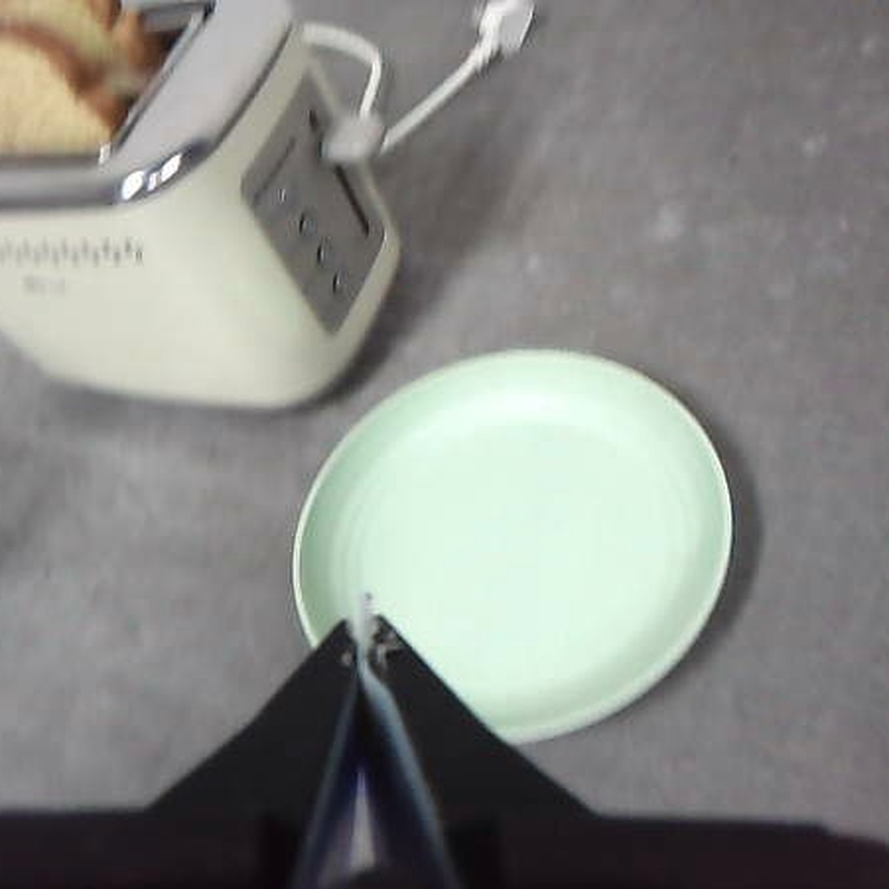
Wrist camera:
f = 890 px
Prompt: To drop the toaster out of the shot soonest, which way should the camera pan, left or right?
Response: right

Prompt: To slide the toaster to the horizontal centre of the photo, which way should it move, left or right?
Response: right

